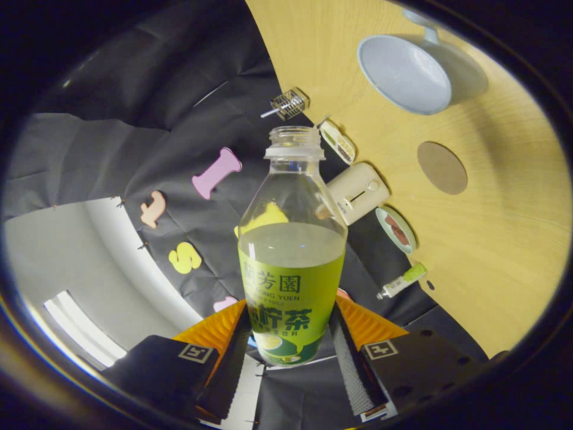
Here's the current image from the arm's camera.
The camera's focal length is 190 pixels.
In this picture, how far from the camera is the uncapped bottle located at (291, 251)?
8.4 cm
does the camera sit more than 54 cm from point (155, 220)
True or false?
True
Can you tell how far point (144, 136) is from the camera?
78.3 cm
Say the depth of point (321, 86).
40.7 cm
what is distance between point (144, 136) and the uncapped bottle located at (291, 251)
121.5 cm
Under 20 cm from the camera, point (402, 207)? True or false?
False
